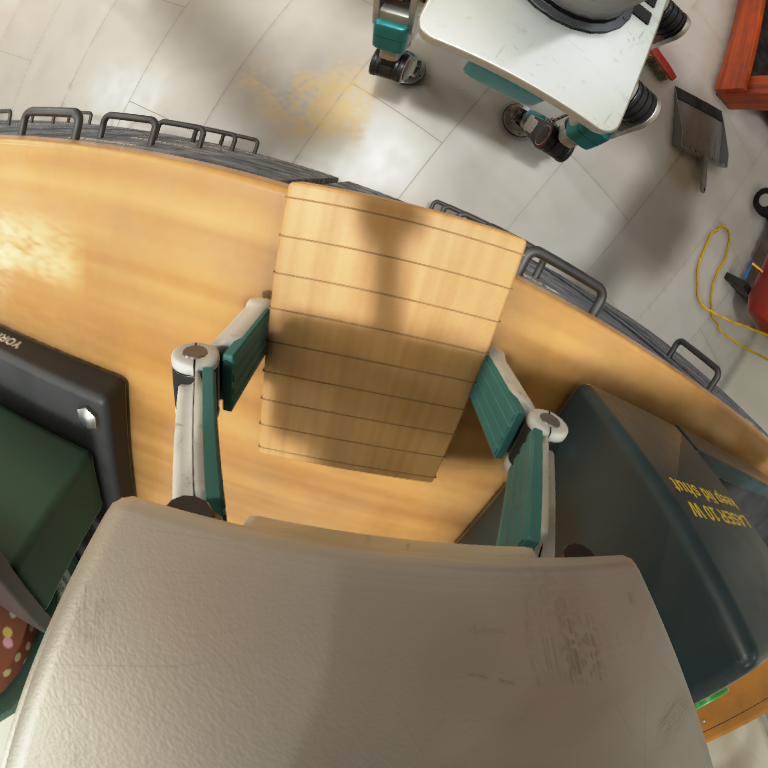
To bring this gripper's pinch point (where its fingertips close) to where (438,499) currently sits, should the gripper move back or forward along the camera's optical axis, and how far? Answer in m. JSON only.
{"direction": "forward", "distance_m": 0.098}

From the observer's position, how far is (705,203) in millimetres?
865

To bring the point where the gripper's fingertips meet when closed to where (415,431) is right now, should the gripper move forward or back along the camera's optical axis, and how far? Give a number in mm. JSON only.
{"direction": "forward", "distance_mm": 20}

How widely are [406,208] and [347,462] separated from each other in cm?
13.2

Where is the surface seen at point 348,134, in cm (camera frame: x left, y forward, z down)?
(9.2, 83.2, -64.3)

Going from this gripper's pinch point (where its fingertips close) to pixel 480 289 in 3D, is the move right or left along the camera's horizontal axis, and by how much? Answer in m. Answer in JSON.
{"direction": "right", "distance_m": 0.045}

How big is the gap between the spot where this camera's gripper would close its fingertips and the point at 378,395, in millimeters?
20

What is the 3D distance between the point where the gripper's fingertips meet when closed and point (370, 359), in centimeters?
0.3

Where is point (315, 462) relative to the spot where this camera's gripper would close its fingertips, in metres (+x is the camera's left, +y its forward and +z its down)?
(0.033, 0.030, 0.055)

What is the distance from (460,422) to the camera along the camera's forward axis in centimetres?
23.3

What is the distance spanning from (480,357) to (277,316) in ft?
0.30

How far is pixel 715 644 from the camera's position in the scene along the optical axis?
7.5 cm

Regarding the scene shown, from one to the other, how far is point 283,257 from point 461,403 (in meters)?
0.11

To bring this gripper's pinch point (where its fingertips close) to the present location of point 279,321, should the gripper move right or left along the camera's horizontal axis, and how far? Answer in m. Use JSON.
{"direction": "left", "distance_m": 0.042}

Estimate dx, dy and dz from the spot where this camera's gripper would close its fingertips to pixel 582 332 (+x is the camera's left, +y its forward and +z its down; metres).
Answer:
(-0.121, 0.029, -0.018)

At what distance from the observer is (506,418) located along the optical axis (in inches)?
5.62

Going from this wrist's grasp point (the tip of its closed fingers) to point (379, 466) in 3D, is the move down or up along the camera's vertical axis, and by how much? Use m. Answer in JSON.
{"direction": "down", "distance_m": 0.058}

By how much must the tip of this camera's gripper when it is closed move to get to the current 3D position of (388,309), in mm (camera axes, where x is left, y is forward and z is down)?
(-6, -13, -19)

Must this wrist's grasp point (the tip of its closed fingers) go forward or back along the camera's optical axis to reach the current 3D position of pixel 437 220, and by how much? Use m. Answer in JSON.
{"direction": "back", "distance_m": 0.033}

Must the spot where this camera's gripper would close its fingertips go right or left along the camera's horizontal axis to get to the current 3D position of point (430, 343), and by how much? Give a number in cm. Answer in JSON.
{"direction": "right", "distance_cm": 2.5}
